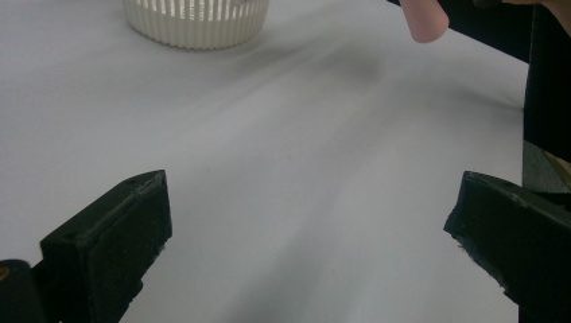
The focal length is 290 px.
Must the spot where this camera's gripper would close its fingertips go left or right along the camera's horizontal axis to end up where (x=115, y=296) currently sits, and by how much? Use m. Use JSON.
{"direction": "left", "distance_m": 0.047}

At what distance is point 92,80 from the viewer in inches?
8.80

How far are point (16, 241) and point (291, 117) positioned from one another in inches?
7.42

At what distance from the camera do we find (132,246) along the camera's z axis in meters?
0.069

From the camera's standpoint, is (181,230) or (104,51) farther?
(104,51)

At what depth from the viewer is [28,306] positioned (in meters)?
0.045

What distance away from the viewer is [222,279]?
0.148 m

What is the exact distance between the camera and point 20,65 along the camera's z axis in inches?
8.54

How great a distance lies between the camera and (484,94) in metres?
0.354

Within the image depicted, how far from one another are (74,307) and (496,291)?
0.712 feet

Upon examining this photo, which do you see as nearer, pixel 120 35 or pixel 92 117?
pixel 92 117

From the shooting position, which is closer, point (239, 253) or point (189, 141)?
point (239, 253)

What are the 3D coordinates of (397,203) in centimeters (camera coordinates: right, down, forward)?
(8.2, 3.1, 20.9)

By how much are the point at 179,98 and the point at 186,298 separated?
0.499 feet

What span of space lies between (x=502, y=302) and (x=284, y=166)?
0.159m

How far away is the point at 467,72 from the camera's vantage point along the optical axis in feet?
1.279

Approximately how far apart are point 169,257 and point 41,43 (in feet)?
0.725

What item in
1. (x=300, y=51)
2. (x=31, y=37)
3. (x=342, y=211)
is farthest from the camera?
(x=300, y=51)

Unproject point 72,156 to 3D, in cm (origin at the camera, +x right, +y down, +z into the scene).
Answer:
(-12.9, -0.3, 17.6)

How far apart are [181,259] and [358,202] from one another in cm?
11.9

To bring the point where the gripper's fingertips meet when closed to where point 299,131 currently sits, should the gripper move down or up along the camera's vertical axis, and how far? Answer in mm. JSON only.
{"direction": "up", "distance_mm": 31}

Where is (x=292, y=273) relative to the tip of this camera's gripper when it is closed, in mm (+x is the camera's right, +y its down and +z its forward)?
(-6, 55, 46)

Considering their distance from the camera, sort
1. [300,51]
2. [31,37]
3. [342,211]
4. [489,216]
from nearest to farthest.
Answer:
1. [489,216]
2. [342,211]
3. [31,37]
4. [300,51]

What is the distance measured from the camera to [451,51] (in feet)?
1.398

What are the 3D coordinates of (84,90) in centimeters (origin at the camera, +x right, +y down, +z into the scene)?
(-14.8, -5.2, 21.4)

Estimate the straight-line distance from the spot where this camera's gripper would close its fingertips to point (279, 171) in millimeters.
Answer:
93

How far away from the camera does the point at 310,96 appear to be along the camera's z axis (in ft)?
0.902
